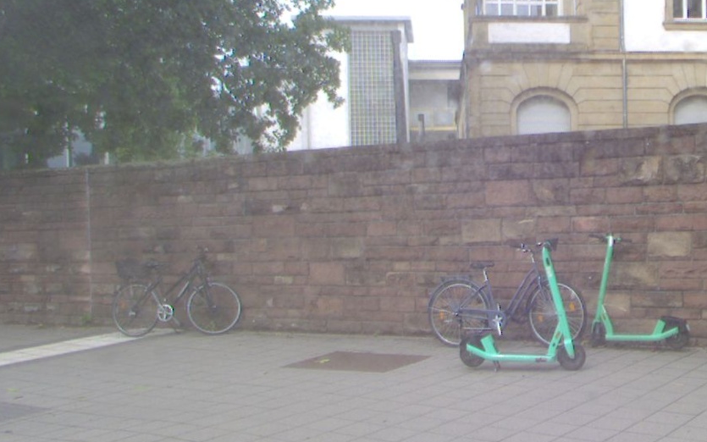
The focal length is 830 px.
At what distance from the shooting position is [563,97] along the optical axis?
925 inches

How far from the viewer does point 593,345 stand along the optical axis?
8.44 metres

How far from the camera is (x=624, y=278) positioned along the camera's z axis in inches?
335

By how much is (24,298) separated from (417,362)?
8.15 m

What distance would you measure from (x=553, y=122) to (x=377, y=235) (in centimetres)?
1483

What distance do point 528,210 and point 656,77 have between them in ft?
52.3

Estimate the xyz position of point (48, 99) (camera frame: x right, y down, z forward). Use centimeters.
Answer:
(-540, -212, 1661)

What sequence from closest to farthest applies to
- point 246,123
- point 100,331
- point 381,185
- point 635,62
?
point 381,185 → point 100,331 → point 246,123 → point 635,62

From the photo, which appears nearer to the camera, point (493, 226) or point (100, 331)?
point (493, 226)

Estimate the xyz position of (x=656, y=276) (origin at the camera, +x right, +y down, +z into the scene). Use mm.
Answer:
(3152, 557, 8295)

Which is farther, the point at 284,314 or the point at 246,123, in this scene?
the point at 246,123

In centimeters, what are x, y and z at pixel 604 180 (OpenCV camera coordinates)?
(269, -42, 865)

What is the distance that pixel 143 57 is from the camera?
83.2 ft

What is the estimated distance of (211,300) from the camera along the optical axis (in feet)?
37.2

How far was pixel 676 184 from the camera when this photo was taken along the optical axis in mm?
8162

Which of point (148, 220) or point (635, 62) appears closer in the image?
point (148, 220)

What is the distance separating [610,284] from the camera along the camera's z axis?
8558mm

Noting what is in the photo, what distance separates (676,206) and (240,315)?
584 centimetres

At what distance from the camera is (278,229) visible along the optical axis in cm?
1123

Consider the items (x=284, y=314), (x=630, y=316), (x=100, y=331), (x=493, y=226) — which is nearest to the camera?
(x=630, y=316)

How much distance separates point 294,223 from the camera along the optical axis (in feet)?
36.3

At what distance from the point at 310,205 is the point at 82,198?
4.16 m

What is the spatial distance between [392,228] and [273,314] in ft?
6.90
